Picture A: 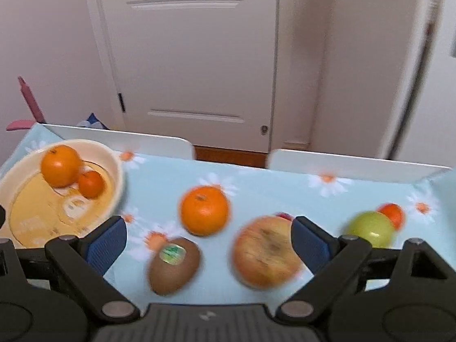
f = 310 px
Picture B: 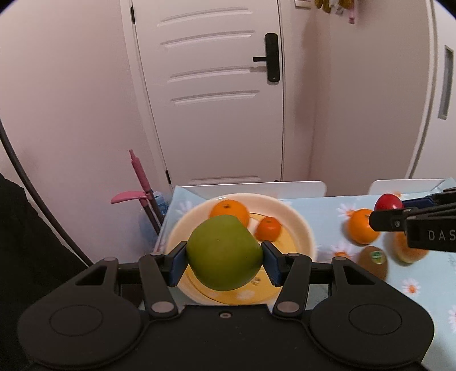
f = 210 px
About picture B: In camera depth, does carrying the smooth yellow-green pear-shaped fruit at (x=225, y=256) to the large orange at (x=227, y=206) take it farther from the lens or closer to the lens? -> farther
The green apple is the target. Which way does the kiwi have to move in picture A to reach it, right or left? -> right
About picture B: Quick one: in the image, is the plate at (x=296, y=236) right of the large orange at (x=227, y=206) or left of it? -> right
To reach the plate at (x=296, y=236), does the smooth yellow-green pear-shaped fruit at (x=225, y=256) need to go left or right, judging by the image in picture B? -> right
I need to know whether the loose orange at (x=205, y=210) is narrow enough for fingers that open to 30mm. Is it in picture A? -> no
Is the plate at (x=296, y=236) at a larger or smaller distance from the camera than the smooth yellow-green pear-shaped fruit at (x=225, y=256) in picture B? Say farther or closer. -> farther
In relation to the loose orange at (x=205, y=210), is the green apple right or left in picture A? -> right
